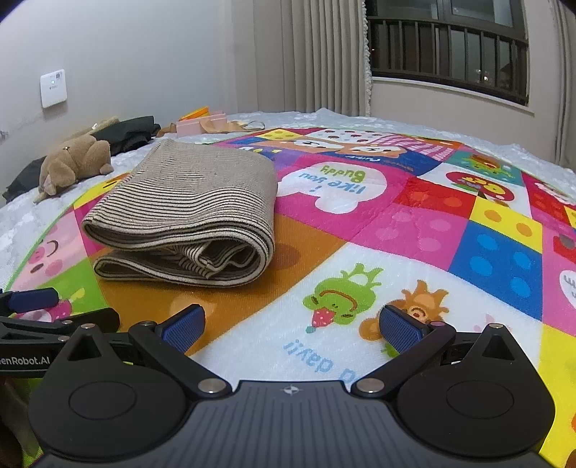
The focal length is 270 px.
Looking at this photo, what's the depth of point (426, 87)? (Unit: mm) Around 1557 millimeters.
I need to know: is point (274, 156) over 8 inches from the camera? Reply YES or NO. YES
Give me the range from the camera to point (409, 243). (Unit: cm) 22.7 centimeters from the camera.
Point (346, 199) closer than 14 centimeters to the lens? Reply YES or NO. NO
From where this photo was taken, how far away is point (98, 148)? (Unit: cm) 52.3 centimeters or so.
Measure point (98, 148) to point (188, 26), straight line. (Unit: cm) 121.3 centimeters
